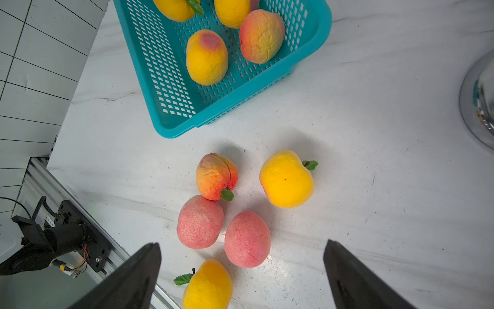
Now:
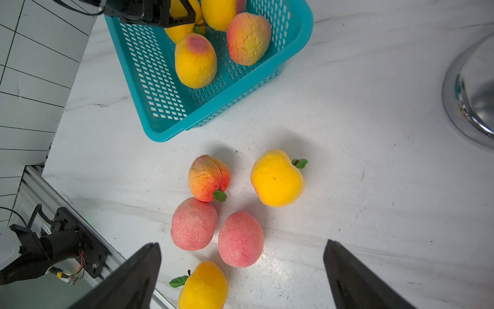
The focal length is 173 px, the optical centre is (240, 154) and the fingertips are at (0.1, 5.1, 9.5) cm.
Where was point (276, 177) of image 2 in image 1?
[287, 177]
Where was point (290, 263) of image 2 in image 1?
[296, 265]
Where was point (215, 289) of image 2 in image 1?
[220, 289]
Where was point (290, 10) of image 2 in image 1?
[307, 9]
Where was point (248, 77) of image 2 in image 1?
[262, 76]
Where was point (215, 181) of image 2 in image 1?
[223, 180]
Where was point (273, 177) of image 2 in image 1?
[284, 178]
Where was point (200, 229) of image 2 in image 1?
[207, 227]
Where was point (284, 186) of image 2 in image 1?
[294, 187]
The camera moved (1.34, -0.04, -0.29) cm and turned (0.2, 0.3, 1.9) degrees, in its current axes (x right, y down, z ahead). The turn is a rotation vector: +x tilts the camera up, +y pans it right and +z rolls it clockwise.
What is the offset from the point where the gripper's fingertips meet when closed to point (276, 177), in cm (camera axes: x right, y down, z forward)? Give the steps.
In image 1: (287, 177)
Lens distortion: small
Without the rotation = (287, 177) rotated by (-0.2, -0.3, -1.9) degrees = (287, 176)
Shift in x = 287 - 276 = 11 px
Pixels from centre = 287 - 240 = 47 px
Depth = (focal length · move right - pixels from centre · move ahead) / shift = (173 · 1.34 - 47 · (-0.29)) / 11 = (231.82 - (-13.63)) / 11 = 245.45 / 11 = 22.3 cm
Right of the camera ≈ 4.7 cm
Down from the camera ≈ 2.7 cm
Offset = (right, down, depth) - fingertips = (4.7, 2.7, 22.3) - (0.1, 5.1, 9.5) = (4.6, -2.4, 12.8) cm
Between the fingers? no
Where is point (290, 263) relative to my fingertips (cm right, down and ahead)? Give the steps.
In image 1: (296, 265)
Lens distortion: small
Without the rotation = (296, 265) rotated by (-0.2, -0.3, -1.9) degrees = (299, 264)
Shift in x = 299 - 290 = 9 px, too small to triangulate
Estimated depth ≈ 28.4 cm
Right of the camera ≈ 8.2 cm
Down from the camera ≈ 16.7 cm
Offset = (right, down, depth) - fingertips = (8.2, 16.7, 28.4) - (0.1, 5.1, 9.5) = (8.1, 11.6, 18.9) cm
Between the fingers? no
